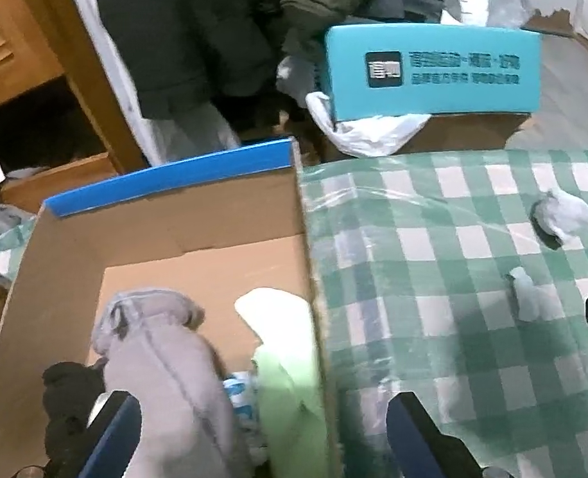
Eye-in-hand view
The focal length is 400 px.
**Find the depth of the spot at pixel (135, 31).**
~47.1cm

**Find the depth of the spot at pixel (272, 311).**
~30.4cm

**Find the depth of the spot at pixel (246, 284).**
~34.1cm

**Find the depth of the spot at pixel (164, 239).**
~35.1cm

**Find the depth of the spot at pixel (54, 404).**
~23.1cm

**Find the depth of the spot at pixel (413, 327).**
~29.0cm

